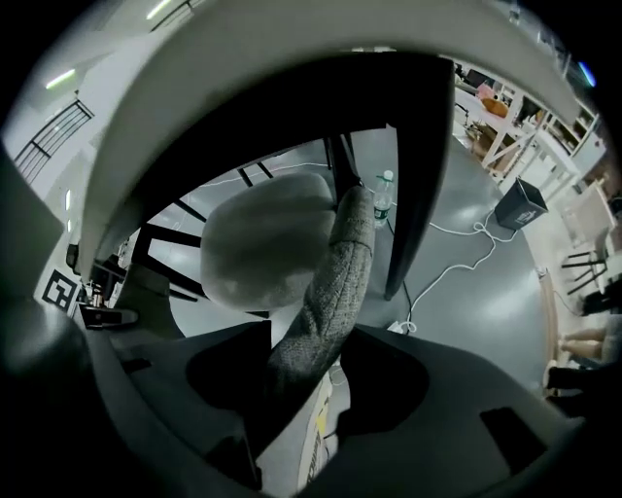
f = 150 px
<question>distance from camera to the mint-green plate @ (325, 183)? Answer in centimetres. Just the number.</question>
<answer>mint-green plate not found</answer>
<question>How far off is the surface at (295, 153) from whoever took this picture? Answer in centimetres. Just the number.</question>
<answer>115.2</answer>
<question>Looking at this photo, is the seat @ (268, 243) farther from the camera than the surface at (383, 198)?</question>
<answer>nope</answer>
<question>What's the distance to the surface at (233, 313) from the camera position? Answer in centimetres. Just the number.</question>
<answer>77.8</answer>
